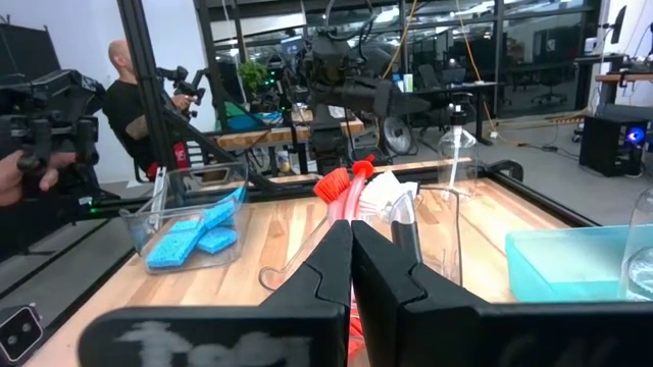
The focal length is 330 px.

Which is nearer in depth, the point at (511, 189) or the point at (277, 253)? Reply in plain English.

The point at (277, 253), by the look of it.

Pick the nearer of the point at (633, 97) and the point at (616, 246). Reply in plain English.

The nearer one is the point at (616, 246).

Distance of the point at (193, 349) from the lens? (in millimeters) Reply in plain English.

About 36 mm from the camera.

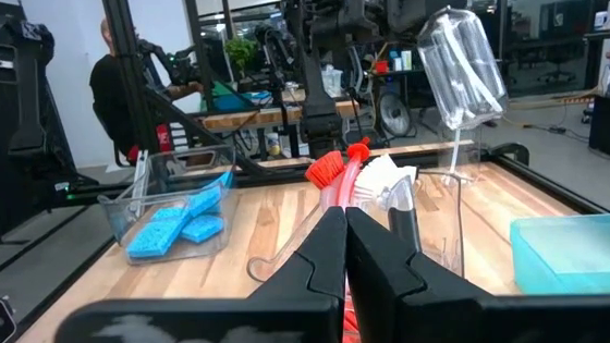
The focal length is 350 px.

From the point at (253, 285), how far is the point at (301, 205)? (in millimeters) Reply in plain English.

Roughly 237 mm in a straight line.

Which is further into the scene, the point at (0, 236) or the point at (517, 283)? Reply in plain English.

The point at (0, 236) is further away.

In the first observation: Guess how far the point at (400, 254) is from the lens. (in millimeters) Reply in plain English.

Close to 79 mm.

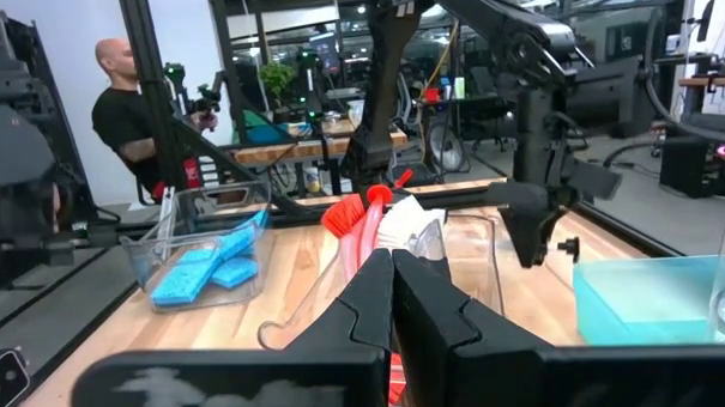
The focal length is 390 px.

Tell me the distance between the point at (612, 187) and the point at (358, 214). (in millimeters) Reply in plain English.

The distance is about 274 mm.

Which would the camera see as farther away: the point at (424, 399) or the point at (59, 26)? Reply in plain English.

That would be the point at (59, 26).

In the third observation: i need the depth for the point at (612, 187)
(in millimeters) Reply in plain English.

The depth is 416 mm.

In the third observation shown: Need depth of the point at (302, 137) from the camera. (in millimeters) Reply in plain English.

Estimated at 1874 mm.

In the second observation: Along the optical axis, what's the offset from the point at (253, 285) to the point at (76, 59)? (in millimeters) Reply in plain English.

by 3017 mm

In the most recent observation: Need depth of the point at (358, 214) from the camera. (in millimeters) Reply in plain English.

The camera is 416 mm from the point at (358, 214).

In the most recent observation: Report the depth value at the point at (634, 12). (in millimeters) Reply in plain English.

Looks like 4123 mm.

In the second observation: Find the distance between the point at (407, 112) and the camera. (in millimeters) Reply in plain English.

It's 4020 mm away.

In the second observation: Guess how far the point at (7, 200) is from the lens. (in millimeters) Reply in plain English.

It's 2761 mm away.

